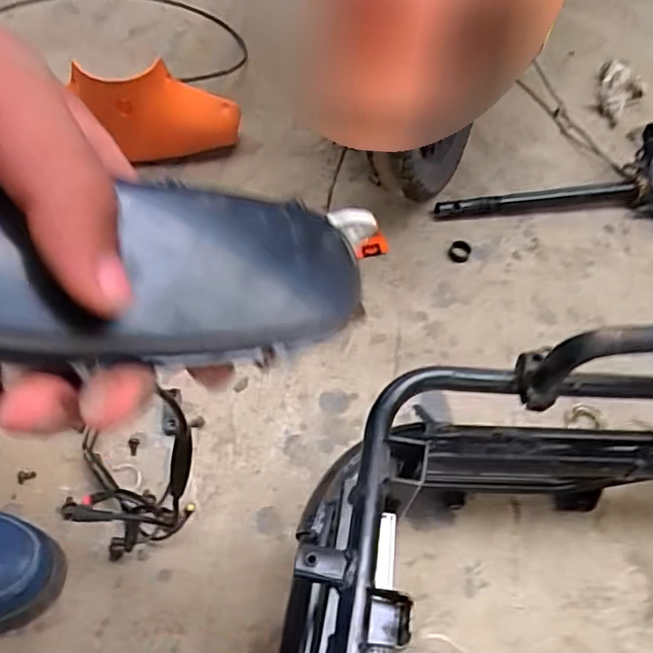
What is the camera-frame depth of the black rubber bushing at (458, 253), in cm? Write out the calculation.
Edges: (447, 251), (471, 251)
True span across the view ~ 3.4 cm
Span in the image = 471 - 447 = 24 px
Focal length ~ 580 px
Distance = focal length * true span / span in the image = 580 * 3.4 / 24 = 82.2 cm
